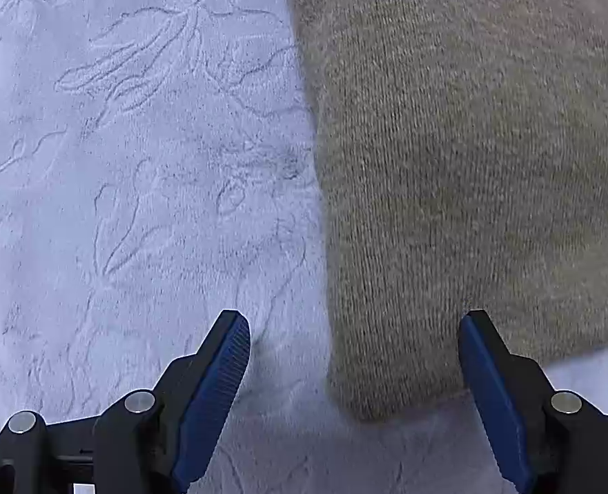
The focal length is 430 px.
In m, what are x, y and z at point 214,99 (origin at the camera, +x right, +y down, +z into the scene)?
(-0.036, -0.058, 0.160)

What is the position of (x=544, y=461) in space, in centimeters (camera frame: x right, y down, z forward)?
(4.1, 4.0, 6.0)

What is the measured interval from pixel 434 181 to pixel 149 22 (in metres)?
0.14

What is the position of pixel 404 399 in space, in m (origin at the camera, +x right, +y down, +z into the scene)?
(0.031, 0.049, 0.127)

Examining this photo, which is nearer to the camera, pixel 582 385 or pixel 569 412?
pixel 569 412

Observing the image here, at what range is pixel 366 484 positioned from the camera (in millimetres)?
146

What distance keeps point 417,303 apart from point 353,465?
7.3 centimetres

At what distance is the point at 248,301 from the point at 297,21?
10.7 cm

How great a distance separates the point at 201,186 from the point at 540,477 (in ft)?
0.46

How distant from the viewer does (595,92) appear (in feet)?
0.40

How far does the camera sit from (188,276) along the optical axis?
0.15 meters

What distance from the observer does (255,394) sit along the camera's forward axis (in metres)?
0.15

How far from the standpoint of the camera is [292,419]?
5.89 inches

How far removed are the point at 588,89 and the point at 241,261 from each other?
143 millimetres

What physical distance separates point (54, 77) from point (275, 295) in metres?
0.14

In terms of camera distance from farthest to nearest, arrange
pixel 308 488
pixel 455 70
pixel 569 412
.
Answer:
1. pixel 308 488
2. pixel 455 70
3. pixel 569 412

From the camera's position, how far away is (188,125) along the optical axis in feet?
0.52

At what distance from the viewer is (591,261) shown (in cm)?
12.9

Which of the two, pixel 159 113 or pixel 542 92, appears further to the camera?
pixel 159 113

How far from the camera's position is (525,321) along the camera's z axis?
126 millimetres

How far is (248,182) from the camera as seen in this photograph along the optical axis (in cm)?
15.7

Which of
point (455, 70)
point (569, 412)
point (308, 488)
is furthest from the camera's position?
point (308, 488)

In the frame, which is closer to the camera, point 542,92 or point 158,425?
point 158,425
